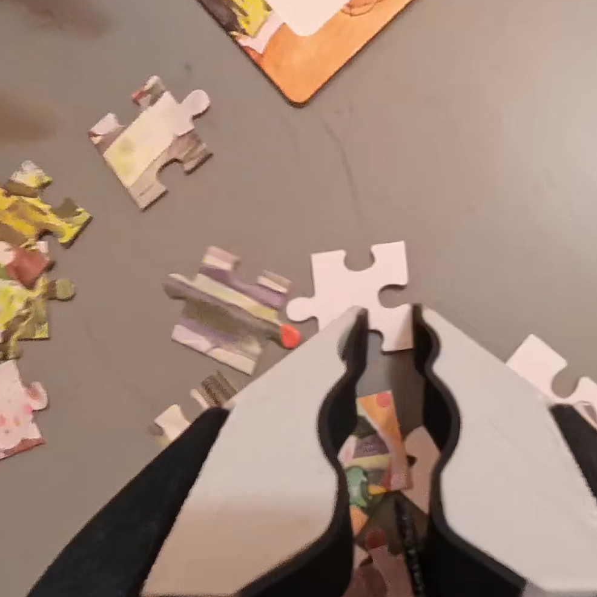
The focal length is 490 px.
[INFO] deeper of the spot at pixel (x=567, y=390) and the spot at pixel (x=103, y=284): The spot at pixel (x=103, y=284)
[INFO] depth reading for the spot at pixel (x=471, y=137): 15 centimeters
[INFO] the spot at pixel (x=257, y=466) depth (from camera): 8 centimeters
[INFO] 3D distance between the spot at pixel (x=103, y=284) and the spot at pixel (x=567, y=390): 16 centimeters
